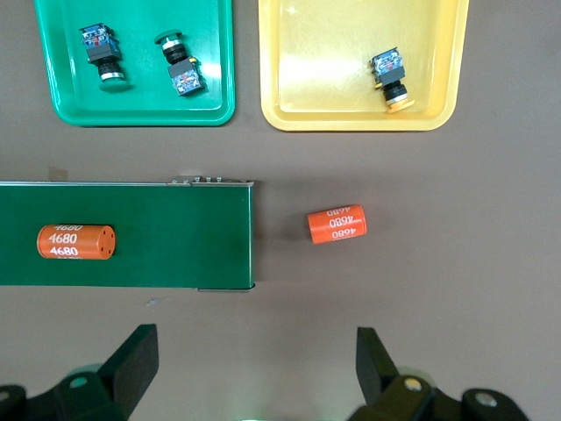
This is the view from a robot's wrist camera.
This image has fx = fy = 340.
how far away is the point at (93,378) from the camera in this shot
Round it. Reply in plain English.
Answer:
Looks like 11 cm.
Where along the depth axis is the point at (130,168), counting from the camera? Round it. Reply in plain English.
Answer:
Depth: 51 cm.
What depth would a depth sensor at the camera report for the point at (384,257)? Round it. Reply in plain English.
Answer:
Maybe 55 cm.
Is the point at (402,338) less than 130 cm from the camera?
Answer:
Yep.
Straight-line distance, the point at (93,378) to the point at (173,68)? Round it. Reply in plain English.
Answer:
Best guess: 43 cm.
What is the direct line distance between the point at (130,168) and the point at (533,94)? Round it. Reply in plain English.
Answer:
Straight line: 60 cm.
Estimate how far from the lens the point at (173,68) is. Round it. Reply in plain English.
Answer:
45 cm, roughly.
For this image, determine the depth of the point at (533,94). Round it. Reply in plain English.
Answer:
Somewhere near 48 cm.
